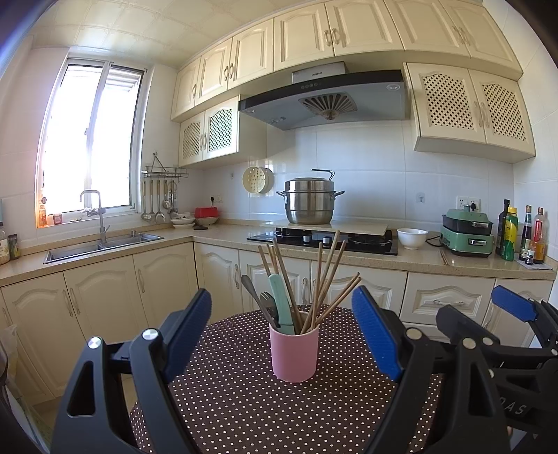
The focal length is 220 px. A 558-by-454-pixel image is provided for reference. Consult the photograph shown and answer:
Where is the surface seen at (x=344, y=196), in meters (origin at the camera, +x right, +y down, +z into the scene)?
(0.418, -0.244, 1.354)

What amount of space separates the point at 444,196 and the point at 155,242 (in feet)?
5.692

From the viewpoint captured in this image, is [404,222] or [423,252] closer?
[423,252]

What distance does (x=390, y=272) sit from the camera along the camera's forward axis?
730mm

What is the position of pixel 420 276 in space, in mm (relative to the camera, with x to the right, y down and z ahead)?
(520, 158, 672)

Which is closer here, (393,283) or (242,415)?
(242,415)

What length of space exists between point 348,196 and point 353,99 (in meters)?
0.624

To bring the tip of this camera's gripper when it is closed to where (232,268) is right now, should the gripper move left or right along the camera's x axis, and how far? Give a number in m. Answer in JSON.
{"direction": "left", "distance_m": 0.266}

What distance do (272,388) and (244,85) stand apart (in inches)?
59.55

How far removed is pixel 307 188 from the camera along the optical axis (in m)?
1.096

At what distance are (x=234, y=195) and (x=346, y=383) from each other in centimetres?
175.2

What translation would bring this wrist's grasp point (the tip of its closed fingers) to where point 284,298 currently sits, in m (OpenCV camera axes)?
(0.006, 0.076, 0.227)

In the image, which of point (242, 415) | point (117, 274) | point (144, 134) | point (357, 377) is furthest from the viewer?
point (144, 134)

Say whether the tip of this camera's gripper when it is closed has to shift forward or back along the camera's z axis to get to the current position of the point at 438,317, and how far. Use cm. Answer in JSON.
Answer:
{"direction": "back", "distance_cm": 2.4}

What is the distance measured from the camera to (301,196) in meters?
1.112

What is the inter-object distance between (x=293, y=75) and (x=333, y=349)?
1.309 meters

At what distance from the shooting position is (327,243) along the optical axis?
0.967 metres

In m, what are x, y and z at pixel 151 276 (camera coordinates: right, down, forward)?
(-0.738, 0.240, 1.056)

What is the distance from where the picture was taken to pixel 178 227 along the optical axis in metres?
1.659

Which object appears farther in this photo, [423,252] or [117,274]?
[117,274]

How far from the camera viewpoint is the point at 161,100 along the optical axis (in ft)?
4.765

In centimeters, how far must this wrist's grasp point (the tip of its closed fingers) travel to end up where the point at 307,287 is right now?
83.5

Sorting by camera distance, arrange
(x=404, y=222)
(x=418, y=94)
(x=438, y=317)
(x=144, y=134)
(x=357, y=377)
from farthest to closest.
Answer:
(x=144, y=134) > (x=404, y=222) > (x=418, y=94) > (x=357, y=377) > (x=438, y=317)

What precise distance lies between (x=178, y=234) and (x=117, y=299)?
630mm

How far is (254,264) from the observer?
1.073 meters

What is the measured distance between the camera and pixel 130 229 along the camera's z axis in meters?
1.375

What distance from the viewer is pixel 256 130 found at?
4.865ft
